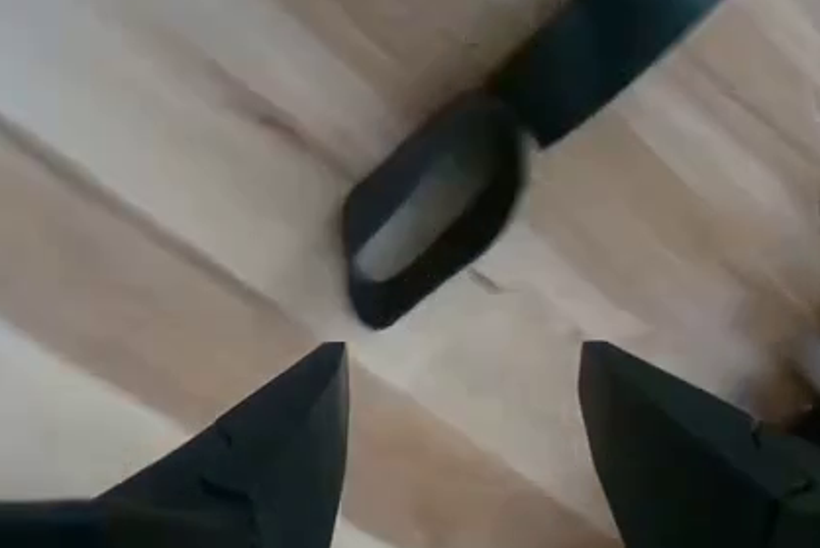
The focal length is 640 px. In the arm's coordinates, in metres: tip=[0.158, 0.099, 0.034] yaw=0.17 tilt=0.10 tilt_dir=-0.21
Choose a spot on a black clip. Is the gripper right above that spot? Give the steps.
Black clip: pixel (434, 224)
Where the gripper would land: (449, 274)
Offset right in the image ≈ -0.002 m
Offset up in the image ≈ 0.011 m
Image right, in the arm's axes = (cos(yaw), sin(yaw)) = (cos(0.17), sin(0.17)) = (0.986, 0.169)
Image up, in the arm's axes = (-sin(yaw), cos(yaw)) = (-0.169, 0.986)
Move = offset right * image right + offset up * image up = -0.002 * (0.986, 0.169) + 0.011 * (-0.169, 0.986) = (-0.004, 0.011) m
Target = tip + move = (0.158, 0.099) + (-0.004, 0.011) = (0.154, 0.110) m
Length of the move = sqrt((-0.004)^2 + 0.011^2) = 0.012 m
Lined up (within 0.02 m)? 0.012 < 0.02, so yes
